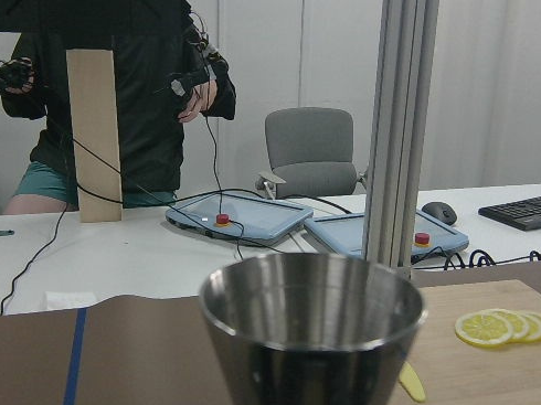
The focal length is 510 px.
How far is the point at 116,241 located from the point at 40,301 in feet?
0.895

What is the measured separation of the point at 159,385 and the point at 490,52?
250.5 cm

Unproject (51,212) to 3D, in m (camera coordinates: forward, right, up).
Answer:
(1.358, -0.584, -0.026)

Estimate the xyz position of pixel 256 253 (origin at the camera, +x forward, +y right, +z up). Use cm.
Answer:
(105.6, -2.8, -10.4)

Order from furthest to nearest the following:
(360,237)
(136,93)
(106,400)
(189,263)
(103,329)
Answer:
(136,93) → (360,237) → (189,263) → (103,329) → (106,400)

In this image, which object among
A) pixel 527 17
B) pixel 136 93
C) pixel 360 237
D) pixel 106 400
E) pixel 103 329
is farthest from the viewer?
pixel 527 17

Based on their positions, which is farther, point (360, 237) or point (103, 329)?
point (360, 237)

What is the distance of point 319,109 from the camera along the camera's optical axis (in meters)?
2.311

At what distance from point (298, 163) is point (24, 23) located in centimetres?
142.7

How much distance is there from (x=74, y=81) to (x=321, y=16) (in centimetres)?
171.1

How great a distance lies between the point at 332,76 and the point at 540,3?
98.7cm

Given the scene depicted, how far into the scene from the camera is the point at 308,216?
1194 mm

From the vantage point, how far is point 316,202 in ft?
4.420

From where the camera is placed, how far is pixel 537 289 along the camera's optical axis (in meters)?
0.708

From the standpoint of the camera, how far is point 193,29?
1.181 m

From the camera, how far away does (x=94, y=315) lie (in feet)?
2.002

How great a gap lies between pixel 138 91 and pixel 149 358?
1.046 metres

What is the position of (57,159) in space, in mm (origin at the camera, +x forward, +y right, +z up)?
(1451, -606, 123)

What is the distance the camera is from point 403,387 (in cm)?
47.5

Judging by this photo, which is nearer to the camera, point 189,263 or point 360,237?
point 189,263

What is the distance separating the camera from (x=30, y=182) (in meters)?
1.406

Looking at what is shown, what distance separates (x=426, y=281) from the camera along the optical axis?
70.4 centimetres

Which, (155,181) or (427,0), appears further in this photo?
(155,181)
